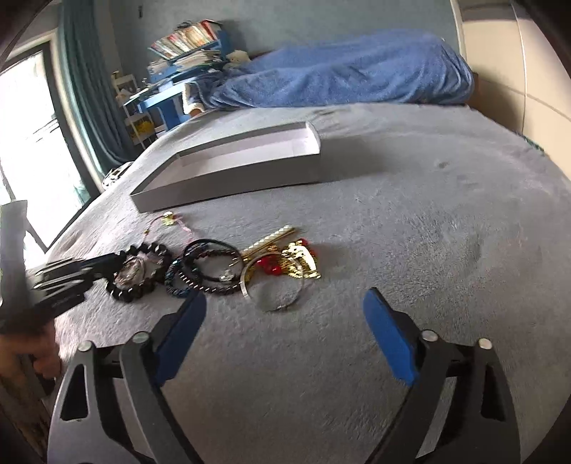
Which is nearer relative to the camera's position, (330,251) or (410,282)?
(410,282)

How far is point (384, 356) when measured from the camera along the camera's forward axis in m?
0.103

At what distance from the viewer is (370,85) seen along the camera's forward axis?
67.9 cm

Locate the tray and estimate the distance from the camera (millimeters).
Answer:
[228, 171], 252 millimeters

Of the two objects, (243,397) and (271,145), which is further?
(271,145)

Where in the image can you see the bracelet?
(140,274)

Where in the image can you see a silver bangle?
[273, 289]

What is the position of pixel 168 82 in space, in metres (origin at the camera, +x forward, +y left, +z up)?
(1.147, 0.829, 1.093)

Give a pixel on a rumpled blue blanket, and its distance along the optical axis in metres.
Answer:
(339, 78), 0.718 metres

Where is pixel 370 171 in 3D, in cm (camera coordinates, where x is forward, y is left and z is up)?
(26.2, -11.4, 8.1)

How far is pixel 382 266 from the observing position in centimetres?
15.2

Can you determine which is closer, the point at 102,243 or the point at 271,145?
the point at 102,243

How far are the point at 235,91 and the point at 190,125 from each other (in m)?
0.298

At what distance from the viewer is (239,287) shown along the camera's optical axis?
164mm

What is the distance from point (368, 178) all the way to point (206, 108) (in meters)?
0.996

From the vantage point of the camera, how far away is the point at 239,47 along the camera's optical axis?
49.52 inches

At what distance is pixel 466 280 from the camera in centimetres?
12.1

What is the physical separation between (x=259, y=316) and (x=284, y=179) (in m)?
0.170

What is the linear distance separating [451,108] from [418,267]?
0.866 m

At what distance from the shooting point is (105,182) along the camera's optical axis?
134.2 cm

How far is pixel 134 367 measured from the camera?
4.9cm
